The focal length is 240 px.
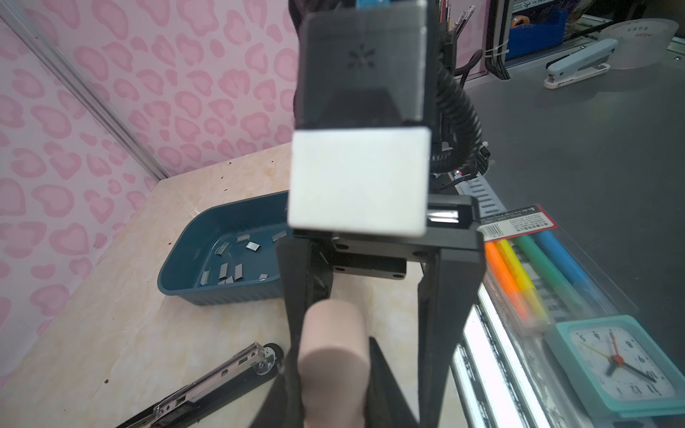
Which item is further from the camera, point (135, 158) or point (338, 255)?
point (135, 158)

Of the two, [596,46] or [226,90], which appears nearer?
[596,46]

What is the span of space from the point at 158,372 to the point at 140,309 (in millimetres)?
138

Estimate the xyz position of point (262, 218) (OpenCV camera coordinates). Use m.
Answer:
(-0.132, 0.008, 0.447)

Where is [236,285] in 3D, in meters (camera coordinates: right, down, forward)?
(-0.124, 0.086, 0.307)

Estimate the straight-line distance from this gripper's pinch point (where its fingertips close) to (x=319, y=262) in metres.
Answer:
0.050

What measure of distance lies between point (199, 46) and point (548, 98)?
2.539 ft

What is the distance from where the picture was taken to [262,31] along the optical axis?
1.864 ft

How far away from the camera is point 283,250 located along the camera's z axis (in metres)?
0.124

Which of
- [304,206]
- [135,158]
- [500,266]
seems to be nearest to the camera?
[304,206]

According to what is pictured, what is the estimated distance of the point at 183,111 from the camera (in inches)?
26.94

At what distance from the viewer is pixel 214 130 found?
2.377ft

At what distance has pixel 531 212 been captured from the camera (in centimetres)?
30.6

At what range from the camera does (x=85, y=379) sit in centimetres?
35.9

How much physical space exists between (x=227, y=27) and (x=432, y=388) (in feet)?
2.372

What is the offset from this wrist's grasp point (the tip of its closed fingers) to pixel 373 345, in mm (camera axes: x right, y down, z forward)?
(15, -7, -9)

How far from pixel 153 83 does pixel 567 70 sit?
0.948 metres

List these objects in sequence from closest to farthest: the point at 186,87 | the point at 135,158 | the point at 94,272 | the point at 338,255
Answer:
the point at 338,255
the point at 94,272
the point at 186,87
the point at 135,158

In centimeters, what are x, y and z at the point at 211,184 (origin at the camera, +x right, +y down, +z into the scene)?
(-33.1, -7.3, 65.1)

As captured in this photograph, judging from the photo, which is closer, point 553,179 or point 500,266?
point 500,266

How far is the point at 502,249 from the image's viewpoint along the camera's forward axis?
28.5cm

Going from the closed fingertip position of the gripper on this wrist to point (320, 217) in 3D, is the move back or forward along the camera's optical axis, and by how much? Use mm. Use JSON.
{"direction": "back", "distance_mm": 42}

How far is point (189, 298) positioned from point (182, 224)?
0.270 metres

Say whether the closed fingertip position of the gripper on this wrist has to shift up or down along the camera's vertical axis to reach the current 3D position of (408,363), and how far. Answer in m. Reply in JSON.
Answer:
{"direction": "down", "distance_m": 0.099}

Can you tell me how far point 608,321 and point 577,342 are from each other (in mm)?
33

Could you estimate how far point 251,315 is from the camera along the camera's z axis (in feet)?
1.146

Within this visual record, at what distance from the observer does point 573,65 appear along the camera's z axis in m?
0.458
